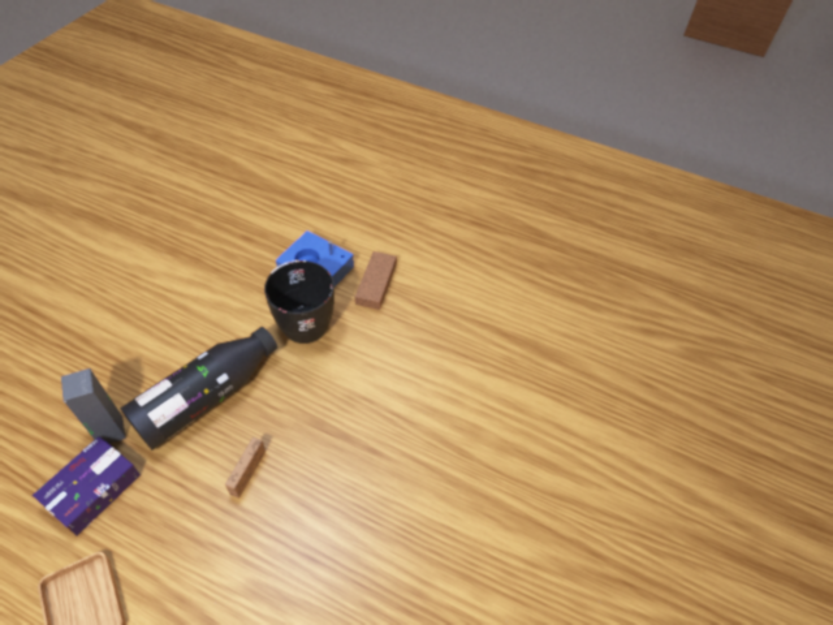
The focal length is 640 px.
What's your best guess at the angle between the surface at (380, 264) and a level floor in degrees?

0

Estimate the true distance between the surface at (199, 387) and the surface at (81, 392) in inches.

4.1

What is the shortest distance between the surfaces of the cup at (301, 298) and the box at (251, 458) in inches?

4.8

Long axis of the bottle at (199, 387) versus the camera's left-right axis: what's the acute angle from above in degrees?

45

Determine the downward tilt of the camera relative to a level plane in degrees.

53

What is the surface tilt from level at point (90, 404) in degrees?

90

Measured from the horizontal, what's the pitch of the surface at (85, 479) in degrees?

0

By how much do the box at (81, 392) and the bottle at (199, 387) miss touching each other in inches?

0.2

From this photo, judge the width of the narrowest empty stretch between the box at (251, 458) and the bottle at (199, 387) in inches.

2.3

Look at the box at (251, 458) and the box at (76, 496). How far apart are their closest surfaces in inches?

3.5

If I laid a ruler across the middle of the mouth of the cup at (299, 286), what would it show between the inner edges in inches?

2.8

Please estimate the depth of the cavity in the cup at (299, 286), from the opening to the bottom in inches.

2.7

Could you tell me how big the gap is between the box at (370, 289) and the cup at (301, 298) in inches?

1.3

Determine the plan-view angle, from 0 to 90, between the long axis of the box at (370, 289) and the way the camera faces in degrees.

11

